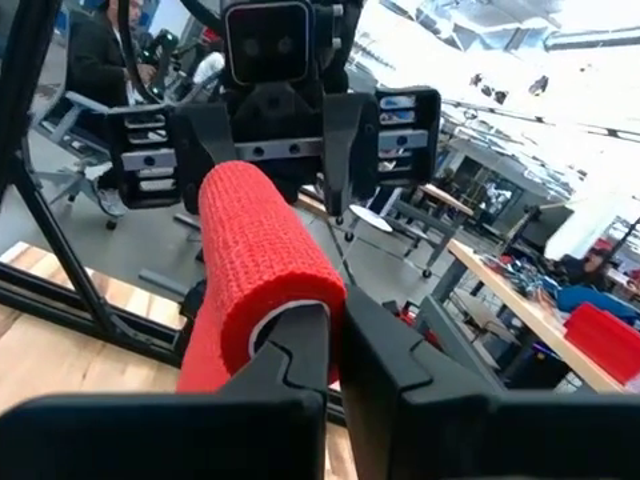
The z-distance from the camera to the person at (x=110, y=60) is 7.6 feet.
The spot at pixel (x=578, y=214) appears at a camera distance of 12.9 feet.
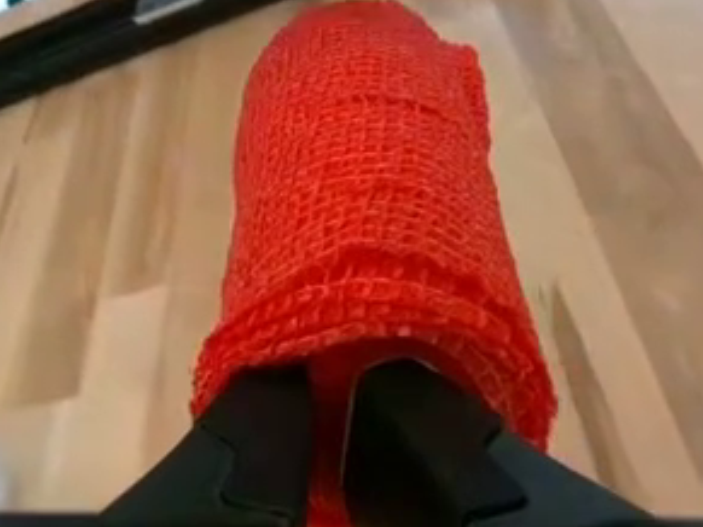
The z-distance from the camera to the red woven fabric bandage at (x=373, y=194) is 0.4 feet.
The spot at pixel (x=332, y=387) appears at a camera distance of 0.3 feet.
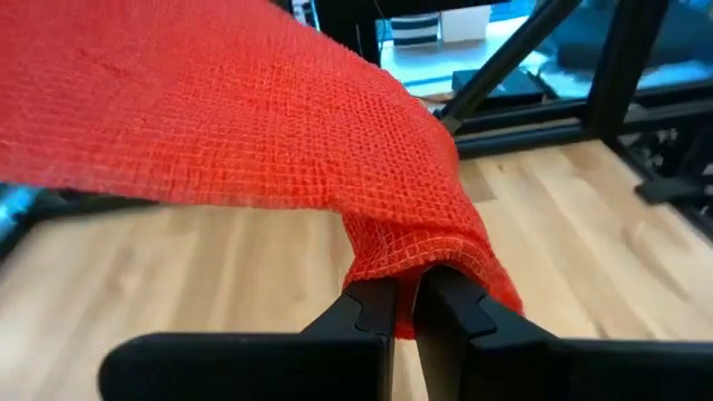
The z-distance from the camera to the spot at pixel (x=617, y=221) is 1.1 feet.
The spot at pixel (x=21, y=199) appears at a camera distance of 1.6 feet.
